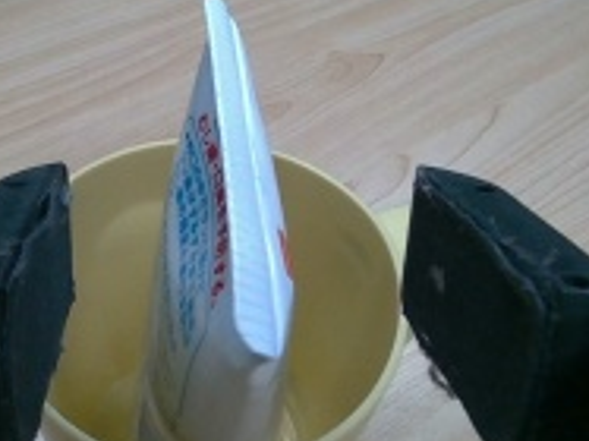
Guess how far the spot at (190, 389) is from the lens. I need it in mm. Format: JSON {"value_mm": 102}
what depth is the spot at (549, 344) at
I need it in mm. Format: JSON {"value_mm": 76}
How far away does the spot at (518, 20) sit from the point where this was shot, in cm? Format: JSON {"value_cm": 41.2}
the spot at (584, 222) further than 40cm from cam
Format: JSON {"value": false}
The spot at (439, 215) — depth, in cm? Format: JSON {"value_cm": 9.5}
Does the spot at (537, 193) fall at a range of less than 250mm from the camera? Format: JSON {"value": false}
